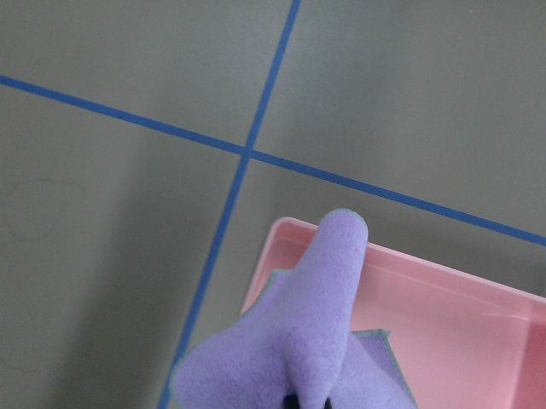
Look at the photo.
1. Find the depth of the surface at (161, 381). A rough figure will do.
Around 0.40 metres.
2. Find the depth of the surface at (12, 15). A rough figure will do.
Around 0.46 metres.
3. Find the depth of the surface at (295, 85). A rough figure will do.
Around 0.46 metres.
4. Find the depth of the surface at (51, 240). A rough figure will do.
Around 0.42 metres.
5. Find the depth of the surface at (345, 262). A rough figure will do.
Around 0.11 metres.
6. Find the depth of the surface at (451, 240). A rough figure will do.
Around 0.43 metres.
